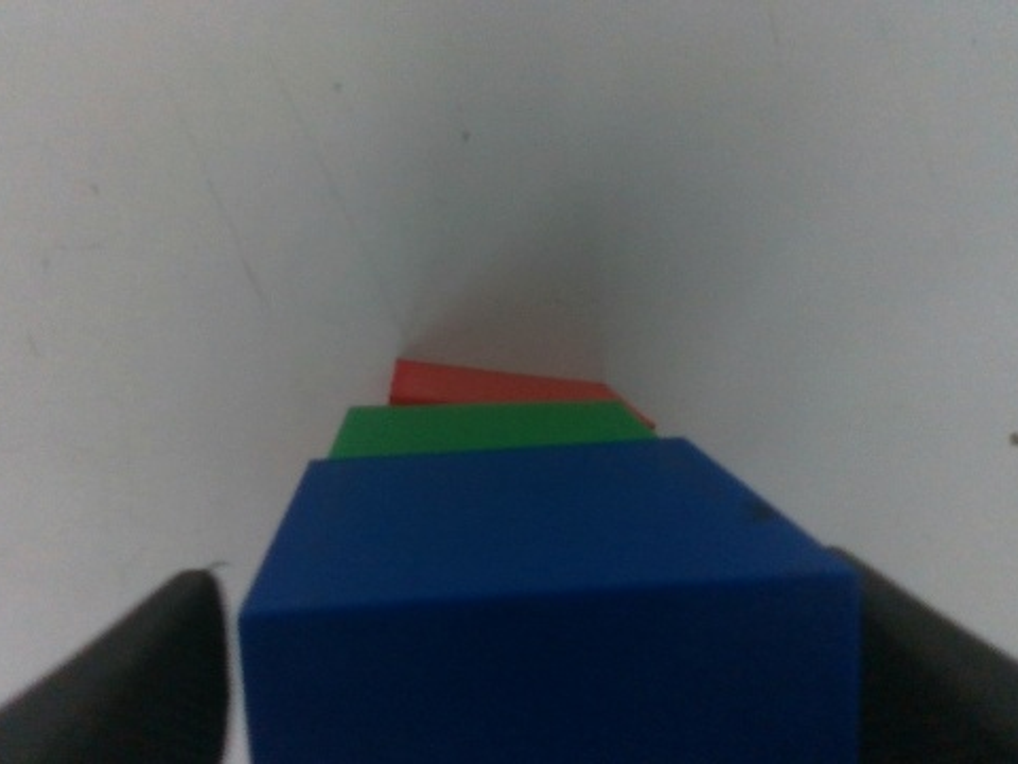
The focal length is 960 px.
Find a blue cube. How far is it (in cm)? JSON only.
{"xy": [558, 603], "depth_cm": 9.4}
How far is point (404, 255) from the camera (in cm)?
22.0
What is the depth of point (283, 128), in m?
0.21
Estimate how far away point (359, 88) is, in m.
0.21
